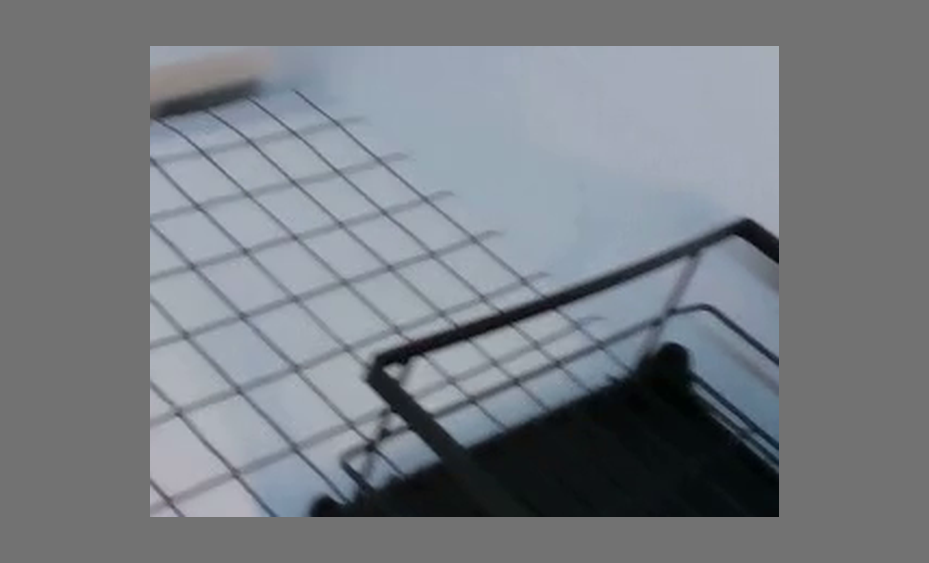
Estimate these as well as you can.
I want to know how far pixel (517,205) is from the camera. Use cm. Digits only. 84.8
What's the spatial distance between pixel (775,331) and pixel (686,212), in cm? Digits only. 8.4
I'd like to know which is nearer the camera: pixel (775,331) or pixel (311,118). pixel (775,331)
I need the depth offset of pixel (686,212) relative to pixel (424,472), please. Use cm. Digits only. 12.7
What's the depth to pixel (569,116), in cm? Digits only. 80.4
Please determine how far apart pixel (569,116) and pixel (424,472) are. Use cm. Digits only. 26.8
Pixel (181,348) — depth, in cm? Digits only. 67.6
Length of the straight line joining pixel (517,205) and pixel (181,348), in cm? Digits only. 26.4
